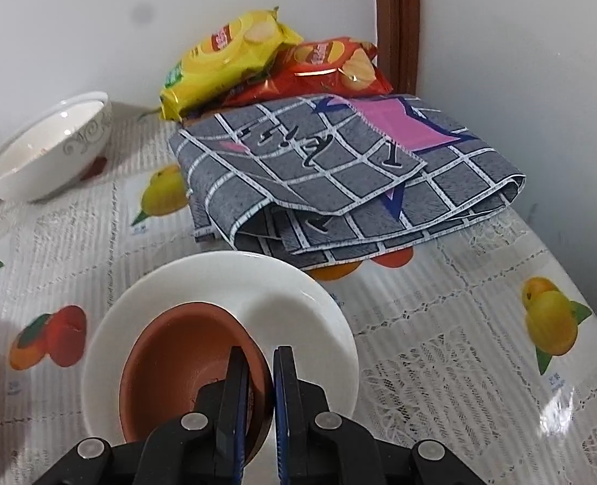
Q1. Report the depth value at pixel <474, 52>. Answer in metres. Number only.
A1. 0.366

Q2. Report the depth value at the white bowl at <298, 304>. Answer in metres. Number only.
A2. 0.155

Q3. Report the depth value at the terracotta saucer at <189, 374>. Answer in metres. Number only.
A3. 0.123

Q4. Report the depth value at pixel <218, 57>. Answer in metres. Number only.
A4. 0.333

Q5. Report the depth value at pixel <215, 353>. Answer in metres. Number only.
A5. 0.124

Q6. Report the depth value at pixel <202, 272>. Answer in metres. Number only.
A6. 0.165

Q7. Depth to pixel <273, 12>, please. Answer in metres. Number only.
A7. 0.341

